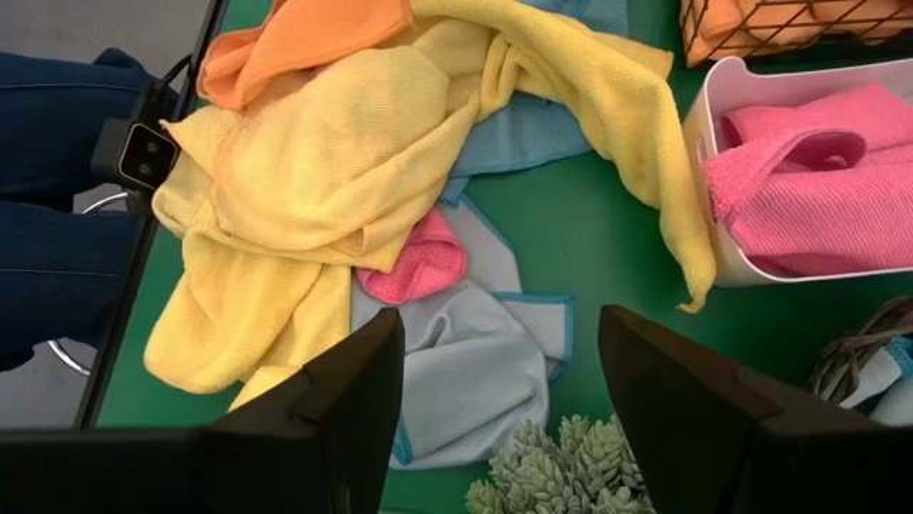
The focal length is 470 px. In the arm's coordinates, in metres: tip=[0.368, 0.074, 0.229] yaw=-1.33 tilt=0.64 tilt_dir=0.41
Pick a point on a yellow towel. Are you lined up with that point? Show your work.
Yellow towel: pixel (300, 190)
Going straight down, the gripper lands at: (510, 367)
Error right in the image ≈ -0.130 m
Error up in the image ≈ 0.109 m
Image right, in the arm's axes = (cos(yaw), sin(yaw)) = (cos(-1.33), sin(-1.33)) = (0.238, -0.971)
Image up, in the arm's axes = (-sin(yaw), cos(yaw)) = (0.971, 0.238)
Move = error right × image right + error up × image up = -0.130 × (0.238, -0.971) + 0.109 × (0.971, 0.238) = (0.075, 0.152) m
Goal = tip + move = (0.368, 0.074) + (0.075, 0.152) = (0.443, 0.226) m
Length of the move = √(0.075² + 0.152²) = 0.169 m
Lined up (within 0.02 m)? 0.169 ≥ 0.02, so no
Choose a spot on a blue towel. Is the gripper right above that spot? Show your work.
Blue towel: pixel (531, 134)
Going straight down, the gripper lands at: (510, 367)
Error right in the image ≈ 0.022 m
Error up in the image ≈ 0.172 m
Image right, in the arm's axes = (cos(yaw), sin(yaw)) = (cos(-1.33), sin(-1.33)) = (0.238, -0.971)
Image up, in the arm's axes = (-sin(yaw), cos(yaw)) = (0.971, 0.238)
Move = error right × image right + error up × image up = 0.022 × (0.238, -0.971) + 0.172 × (0.971, 0.238) = (0.172, 0.020) m
Goal = tip + move = (0.368, 0.074) + (0.172, 0.020) = (0.540, 0.094) m
Length of the move = √(0.172² + 0.020²) = 0.173 m
Lined up (within 0.02 m)? 0.173 ≥ 0.02, so no
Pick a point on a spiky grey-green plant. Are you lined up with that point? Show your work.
Spiky grey-green plant: pixel (565, 477)
Going straight down, the gripper lands at: (510, 367)
Error right in the image ≈ 0.026 m
Error up in the image ≈ -0.054 m
Image right, in the arm's axes = (cos(yaw), sin(yaw)) = (cos(-1.33), sin(-1.33)) = (0.238, -0.971)
Image up, in the arm's axes = (-sin(yaw), cos(yaw)) = (0.971, 0.238)
Move = error right × image right + error up × image up = 0.026 × (0.238, -0.971) + (-0.054) × (0.971, 0.238) = (-0.046, -0.038) m
Goal = tip + move = (0.368, 0.074) + (-0.046, -0.038) = (0.322, 0.036) m
Length of the move = √((-0.046)² + (-0.038)²) = 0.060 m
Lined up (within 0.02 m)? 0.060 ≥ 0.02, so no
